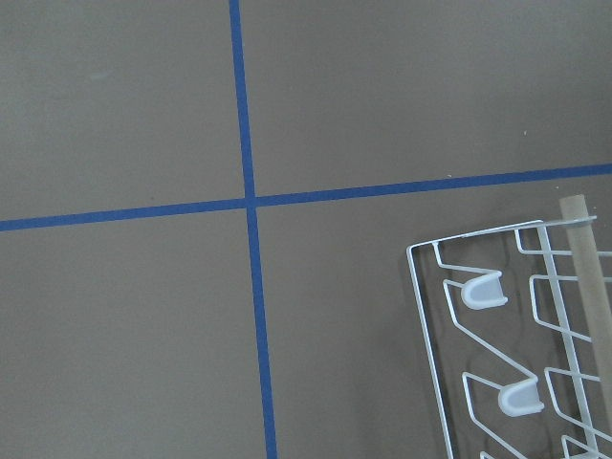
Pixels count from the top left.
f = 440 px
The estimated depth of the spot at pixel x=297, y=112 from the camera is 17.5in.
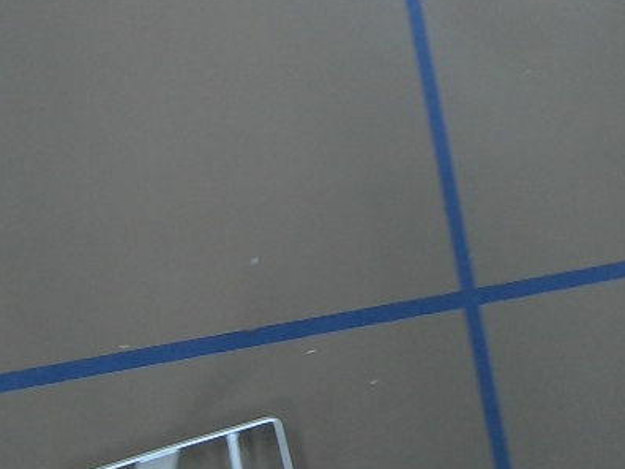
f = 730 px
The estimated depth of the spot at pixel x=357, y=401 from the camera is 16.9in.
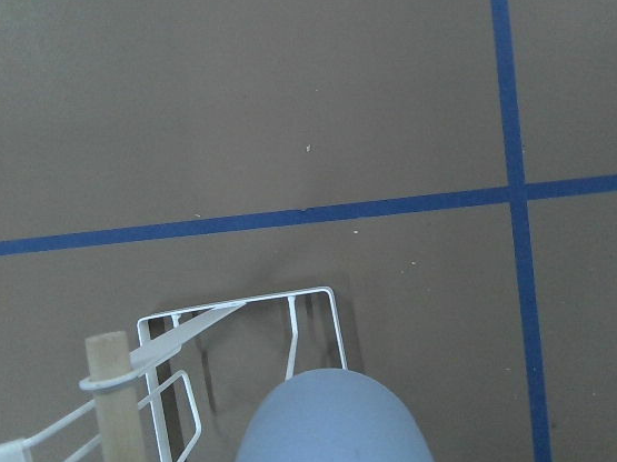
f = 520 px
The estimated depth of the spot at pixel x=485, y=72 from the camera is 12.7in.
